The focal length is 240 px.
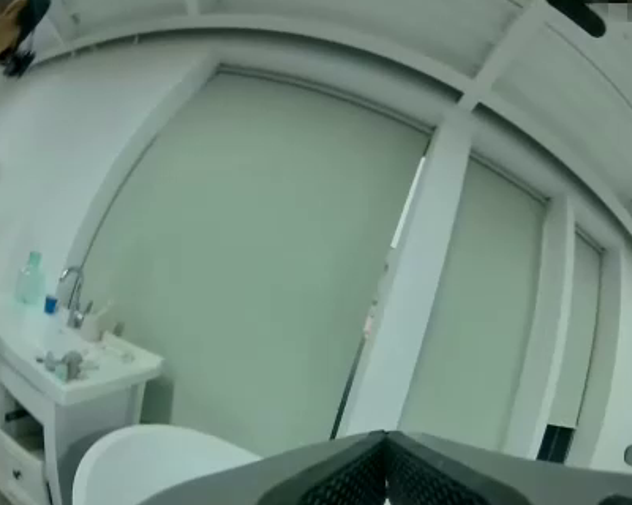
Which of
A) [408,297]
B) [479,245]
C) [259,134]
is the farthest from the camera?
[259,134]

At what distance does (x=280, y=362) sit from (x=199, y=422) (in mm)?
540

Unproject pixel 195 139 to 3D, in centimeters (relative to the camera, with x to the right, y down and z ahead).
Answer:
(-79.3, -74.2, 154.6)

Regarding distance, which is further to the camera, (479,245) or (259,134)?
(259,134)

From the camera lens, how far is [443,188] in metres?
1.258

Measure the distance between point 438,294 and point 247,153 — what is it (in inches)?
54.92

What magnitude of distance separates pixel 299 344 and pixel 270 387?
0.841 feet

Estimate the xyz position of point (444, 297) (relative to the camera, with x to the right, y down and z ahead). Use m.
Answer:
(0.709, 0.232, 1.177)

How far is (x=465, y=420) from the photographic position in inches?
37.16

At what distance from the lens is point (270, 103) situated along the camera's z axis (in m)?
1.632

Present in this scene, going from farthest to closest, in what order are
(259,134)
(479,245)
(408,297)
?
(259,134)
(479,245)
(408,297)

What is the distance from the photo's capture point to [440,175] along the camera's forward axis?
1285mm

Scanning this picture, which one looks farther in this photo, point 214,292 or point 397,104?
point 397,104

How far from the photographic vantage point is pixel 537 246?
4.326 feet

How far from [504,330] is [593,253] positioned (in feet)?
5.500

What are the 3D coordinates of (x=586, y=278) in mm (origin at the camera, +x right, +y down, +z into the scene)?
(2454, 78, 1322)

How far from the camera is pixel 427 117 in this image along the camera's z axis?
1.519m

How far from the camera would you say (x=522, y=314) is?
115.0cm

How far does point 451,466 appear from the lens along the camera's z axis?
0.155ft

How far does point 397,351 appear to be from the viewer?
3.154 ft

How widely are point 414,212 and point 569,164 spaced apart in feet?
5.100

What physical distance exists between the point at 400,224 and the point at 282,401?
1.149 metres

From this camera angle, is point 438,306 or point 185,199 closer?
point 438,306
